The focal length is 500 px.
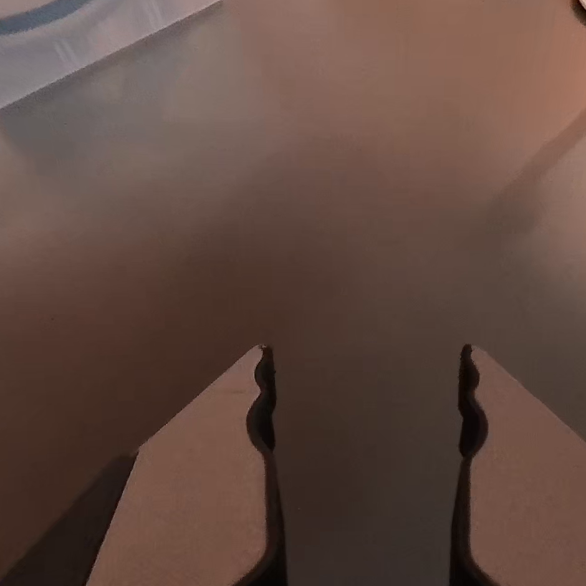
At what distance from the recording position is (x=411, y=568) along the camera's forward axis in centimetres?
13.4

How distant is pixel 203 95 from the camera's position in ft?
0.890

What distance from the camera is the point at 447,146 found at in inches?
8.94

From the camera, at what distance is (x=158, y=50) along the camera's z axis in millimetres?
295

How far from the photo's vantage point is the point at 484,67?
25.0cm

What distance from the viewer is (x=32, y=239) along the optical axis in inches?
9.36

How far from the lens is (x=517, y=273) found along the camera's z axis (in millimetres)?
185
